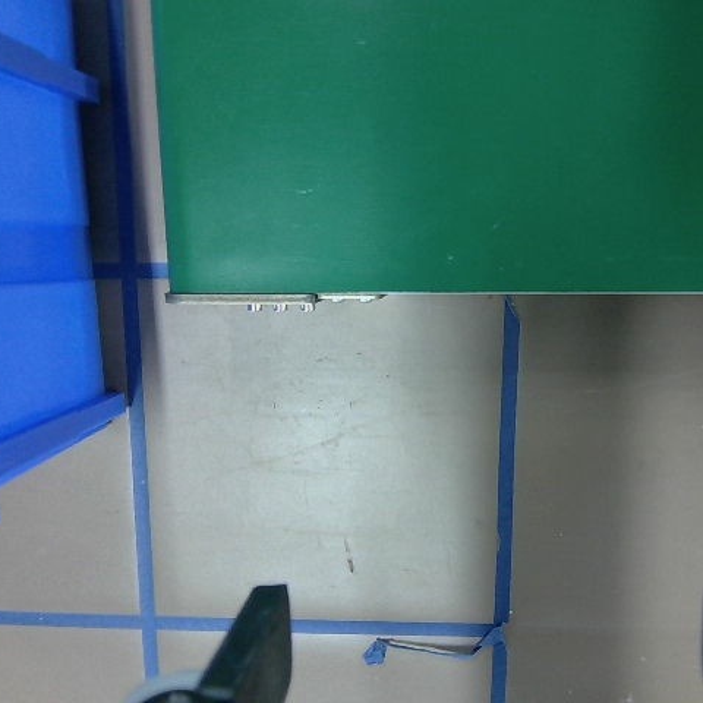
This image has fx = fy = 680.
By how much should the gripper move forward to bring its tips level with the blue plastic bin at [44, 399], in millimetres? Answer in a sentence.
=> Only counting the approach direction, the blue plastic bin at [44, 399] is forward of the fingertip plane by 206 mm.
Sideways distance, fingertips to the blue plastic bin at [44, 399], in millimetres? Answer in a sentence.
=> The off-center distance of the blue plastic bin at [44, 399] from the gripper centerline is 233 mm left.
